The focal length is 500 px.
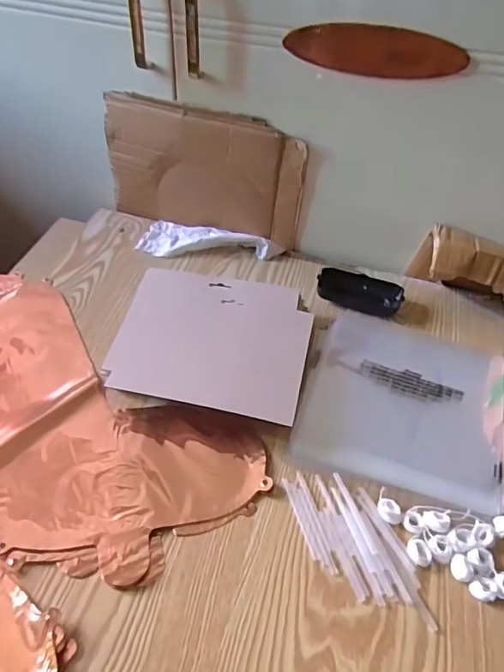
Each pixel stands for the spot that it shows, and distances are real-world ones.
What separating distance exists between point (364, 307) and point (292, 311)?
0.394 feet

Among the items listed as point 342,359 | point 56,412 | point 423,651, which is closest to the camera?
point 423,651

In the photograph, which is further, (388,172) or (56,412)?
(388,172)

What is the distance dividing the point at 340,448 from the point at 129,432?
21.8 centimetres

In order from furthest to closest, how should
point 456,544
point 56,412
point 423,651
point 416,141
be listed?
point 416,141 → point 56,412 → point 456,544 → point 423,651

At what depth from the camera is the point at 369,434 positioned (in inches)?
20.78

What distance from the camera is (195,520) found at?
0.453 m

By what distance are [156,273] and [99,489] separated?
28.3 centimetres

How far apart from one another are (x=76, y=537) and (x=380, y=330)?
414mm

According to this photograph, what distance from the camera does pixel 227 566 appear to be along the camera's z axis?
0.428 m

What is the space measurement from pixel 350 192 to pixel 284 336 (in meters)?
0.278

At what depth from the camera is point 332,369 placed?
58.2 centimetres

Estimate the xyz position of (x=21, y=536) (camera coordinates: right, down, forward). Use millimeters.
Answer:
(-200, 173, 433)

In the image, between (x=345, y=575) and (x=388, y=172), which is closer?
(x=345, y=575)

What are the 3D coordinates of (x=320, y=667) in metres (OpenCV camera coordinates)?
(0.052, 0.252, 0.379)

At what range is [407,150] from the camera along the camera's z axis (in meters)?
0.705

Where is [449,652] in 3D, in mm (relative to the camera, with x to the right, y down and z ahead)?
(155, 248, 391)

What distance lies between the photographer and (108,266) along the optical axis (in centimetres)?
70.5

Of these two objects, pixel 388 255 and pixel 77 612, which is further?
pixel 388 255

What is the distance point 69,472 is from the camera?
18.78 inches

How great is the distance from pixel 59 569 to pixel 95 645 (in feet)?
0.225

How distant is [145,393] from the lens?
0.534m

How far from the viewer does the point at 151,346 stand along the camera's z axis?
1.830 ft
